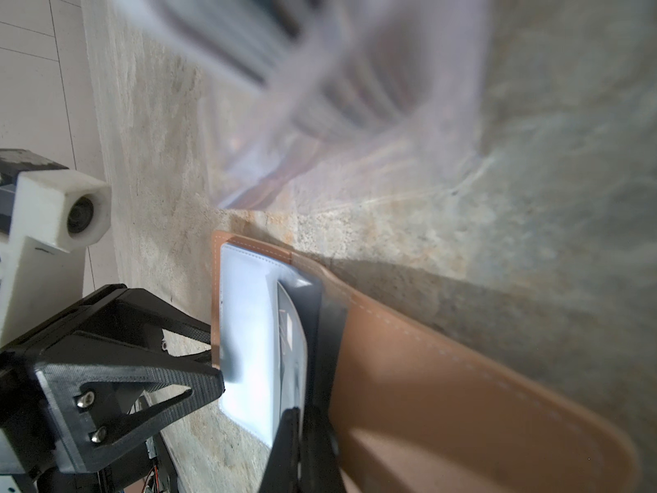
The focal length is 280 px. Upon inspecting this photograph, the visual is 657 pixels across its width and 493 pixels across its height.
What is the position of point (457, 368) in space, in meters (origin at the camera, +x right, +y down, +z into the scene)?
(0.033, 0.030, 0.073)

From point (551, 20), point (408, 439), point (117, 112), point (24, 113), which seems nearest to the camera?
point (551, 20)

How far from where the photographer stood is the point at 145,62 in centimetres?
24.0

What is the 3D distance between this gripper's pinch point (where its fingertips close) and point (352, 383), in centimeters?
2.2

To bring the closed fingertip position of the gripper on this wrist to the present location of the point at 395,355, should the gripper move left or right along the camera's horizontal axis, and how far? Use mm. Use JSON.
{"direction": "right", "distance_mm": 30}

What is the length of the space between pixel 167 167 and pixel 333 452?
0.244 metres

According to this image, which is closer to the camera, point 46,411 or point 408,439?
point 408,439

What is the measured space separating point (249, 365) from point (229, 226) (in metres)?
0.074

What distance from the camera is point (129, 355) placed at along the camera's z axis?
0.129 m

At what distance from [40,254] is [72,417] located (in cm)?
8.0

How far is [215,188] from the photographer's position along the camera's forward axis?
167mm

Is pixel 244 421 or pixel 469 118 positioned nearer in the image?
pixel 469 118

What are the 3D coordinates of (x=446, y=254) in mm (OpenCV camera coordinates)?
(30, 2, 74)

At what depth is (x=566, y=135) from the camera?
57mm

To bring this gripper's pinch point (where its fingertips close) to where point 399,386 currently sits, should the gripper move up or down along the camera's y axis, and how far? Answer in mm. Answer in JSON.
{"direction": "up", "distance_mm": 17}

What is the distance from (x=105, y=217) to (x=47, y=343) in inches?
2.63

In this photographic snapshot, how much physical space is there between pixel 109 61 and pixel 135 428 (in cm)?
44.5

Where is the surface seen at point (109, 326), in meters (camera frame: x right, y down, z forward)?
(-0.140, 0.047, 0.160)

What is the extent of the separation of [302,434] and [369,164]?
0.247 feet

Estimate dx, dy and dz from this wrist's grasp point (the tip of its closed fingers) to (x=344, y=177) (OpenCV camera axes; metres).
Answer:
(0.015, -0.078, 0.004)

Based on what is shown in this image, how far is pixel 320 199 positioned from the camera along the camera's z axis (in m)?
0.103

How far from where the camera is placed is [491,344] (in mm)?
69

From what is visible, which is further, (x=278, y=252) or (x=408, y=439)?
(x=278, y=252)

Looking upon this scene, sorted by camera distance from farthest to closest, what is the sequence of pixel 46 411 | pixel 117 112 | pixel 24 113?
pixel 24 113, pixel 117 112, pixel 46 411

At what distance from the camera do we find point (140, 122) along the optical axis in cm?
28.2

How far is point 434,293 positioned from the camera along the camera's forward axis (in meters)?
0.077

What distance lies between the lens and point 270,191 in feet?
0.408
